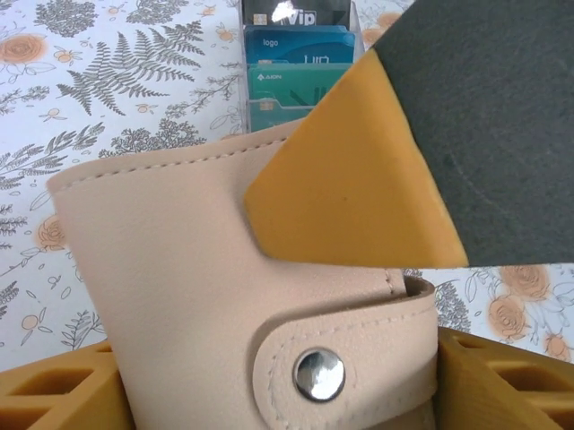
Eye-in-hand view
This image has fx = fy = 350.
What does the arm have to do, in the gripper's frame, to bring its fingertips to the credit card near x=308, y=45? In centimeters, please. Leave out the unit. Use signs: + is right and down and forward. (+1.6, -7.4, +25.0)
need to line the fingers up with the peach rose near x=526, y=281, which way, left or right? right
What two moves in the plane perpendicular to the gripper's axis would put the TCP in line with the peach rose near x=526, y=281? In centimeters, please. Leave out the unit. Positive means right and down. (+18.5, +9.1)
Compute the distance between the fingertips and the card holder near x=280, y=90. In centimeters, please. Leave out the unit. 23.1
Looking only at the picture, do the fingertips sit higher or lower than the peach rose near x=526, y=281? lower
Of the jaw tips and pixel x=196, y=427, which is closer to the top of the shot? the jaw tips
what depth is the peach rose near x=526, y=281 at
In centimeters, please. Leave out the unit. 27.1
